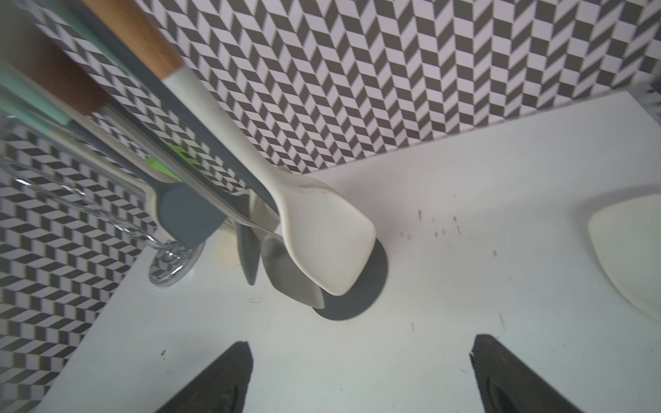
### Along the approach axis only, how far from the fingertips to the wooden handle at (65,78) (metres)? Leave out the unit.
0.072

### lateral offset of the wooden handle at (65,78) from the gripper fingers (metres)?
0.147 to the left

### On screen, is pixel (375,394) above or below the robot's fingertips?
below

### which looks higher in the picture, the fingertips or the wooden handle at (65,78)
the wooden handle at (65,78)

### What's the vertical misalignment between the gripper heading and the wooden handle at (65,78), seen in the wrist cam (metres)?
0.093 up

